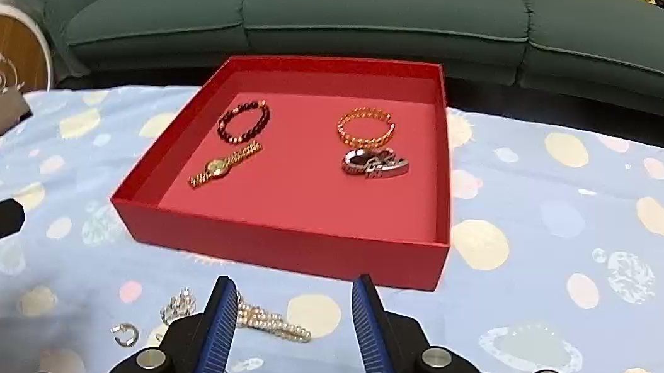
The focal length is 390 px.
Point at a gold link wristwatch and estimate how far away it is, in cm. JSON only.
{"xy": [217, 168], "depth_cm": 34.8}
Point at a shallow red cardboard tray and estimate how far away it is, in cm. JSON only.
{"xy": [286, 208], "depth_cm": 31.3}
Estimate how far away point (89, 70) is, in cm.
126.5
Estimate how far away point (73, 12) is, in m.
1.137
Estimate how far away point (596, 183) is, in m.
0.282
